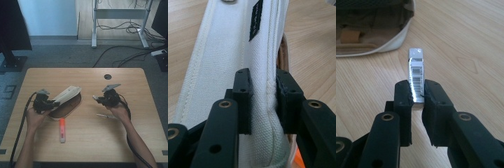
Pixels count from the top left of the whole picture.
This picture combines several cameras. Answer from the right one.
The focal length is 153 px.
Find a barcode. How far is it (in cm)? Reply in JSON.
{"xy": [416, 80], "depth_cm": 9.6}
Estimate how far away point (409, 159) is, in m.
0.139
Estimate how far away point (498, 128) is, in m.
0.147
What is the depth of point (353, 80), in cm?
18.5
